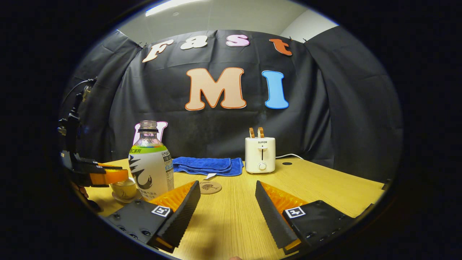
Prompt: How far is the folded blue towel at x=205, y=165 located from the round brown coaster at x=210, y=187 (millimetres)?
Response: ~199 mm

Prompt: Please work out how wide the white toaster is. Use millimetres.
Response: ~126 mm

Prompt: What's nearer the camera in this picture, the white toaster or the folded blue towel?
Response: The white toaster

